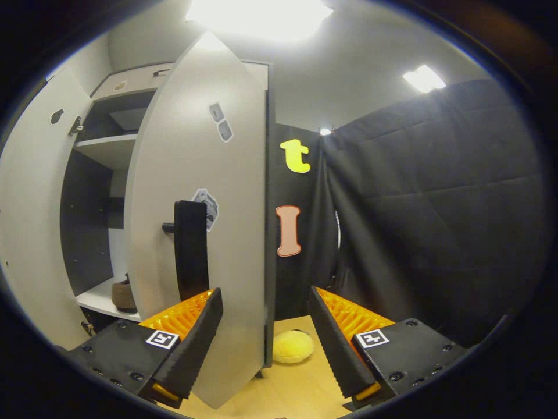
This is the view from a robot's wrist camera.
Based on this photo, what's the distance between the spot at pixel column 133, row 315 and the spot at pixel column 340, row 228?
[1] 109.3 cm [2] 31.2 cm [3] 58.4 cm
[1] 109.3 cm
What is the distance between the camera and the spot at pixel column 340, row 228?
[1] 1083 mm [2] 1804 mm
[1] 1083 mm
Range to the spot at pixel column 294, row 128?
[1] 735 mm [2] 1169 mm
[2] 1169 mm
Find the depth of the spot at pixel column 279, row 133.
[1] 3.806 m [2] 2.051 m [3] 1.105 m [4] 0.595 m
[3] 1.105 m
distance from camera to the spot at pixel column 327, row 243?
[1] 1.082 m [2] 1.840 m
[1] 1.082 m
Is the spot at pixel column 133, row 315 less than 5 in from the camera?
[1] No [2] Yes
[1] No
